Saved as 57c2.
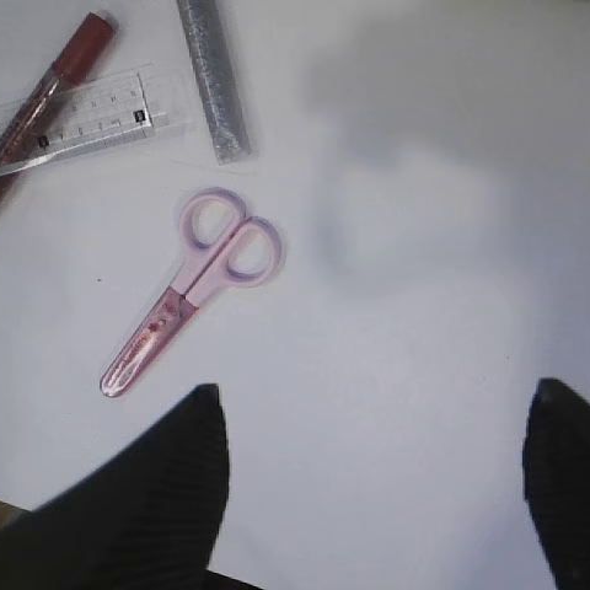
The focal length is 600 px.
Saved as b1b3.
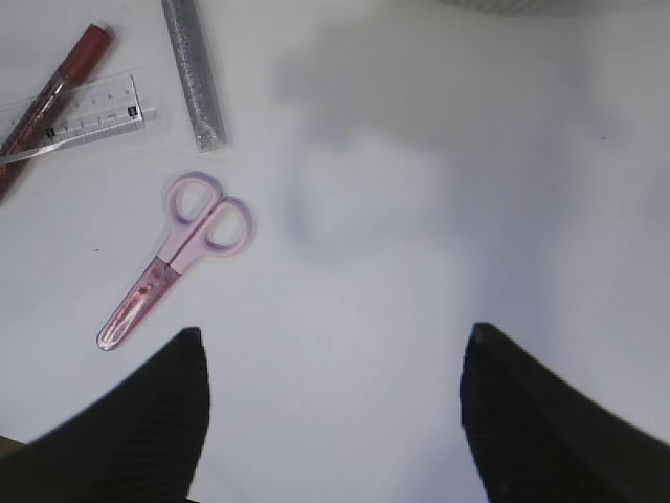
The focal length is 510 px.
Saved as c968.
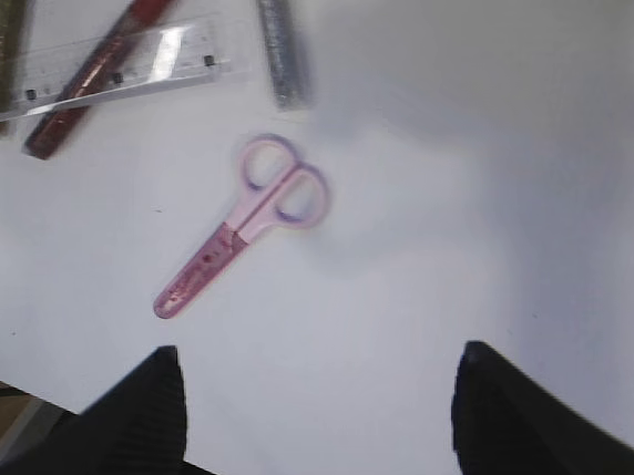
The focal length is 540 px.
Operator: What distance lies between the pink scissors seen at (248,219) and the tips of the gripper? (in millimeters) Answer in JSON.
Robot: {"value_mm": 181}
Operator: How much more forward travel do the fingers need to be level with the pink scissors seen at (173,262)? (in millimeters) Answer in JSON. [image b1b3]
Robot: {"value_mm": 170}
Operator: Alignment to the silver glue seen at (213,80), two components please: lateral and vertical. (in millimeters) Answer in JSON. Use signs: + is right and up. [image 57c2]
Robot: {"right_mm": -70, "up_mm": 38}
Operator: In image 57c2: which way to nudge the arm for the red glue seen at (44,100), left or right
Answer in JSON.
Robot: {"value": "left"}
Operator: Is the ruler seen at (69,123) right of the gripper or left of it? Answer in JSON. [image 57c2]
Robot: {"value": "left"}
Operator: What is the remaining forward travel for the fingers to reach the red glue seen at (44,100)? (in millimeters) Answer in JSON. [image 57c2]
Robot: {"value_mm": 200}
